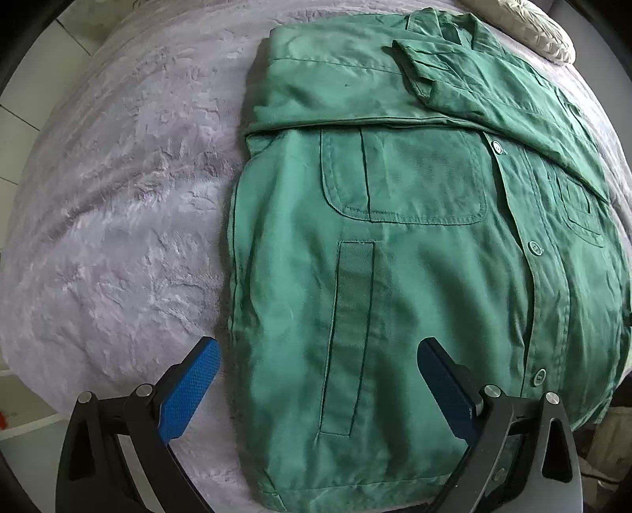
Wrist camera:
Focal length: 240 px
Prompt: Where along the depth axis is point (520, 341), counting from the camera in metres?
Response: The distance between the lens and point (520, 341) is 0.126 m.

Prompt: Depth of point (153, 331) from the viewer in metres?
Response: Point (153, 331) appears at a camera distance of 0.164 m.

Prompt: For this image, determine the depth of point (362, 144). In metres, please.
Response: The camera is separated from point (362, 144) by 0.176 m.

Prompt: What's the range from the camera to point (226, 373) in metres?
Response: The z-distance from the camera to point (226, 373) is 0.160 m.

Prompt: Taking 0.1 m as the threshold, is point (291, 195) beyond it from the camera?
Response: yes

